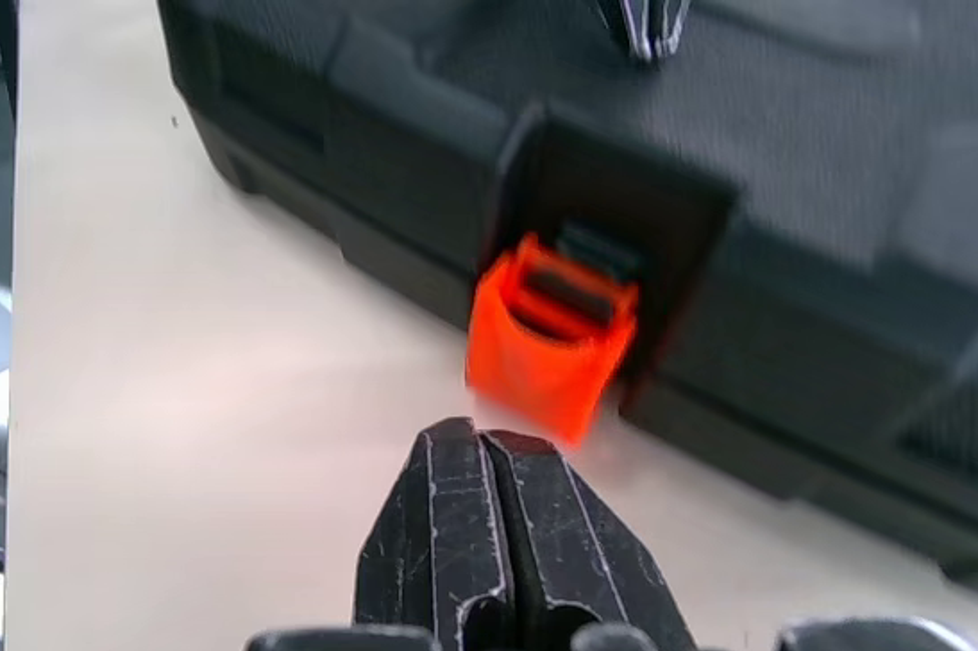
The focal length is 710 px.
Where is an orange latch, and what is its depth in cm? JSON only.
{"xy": [555, 321], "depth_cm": 13.7}
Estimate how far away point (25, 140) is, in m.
0.205
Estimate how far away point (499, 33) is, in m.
0.139
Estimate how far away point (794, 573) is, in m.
0.151
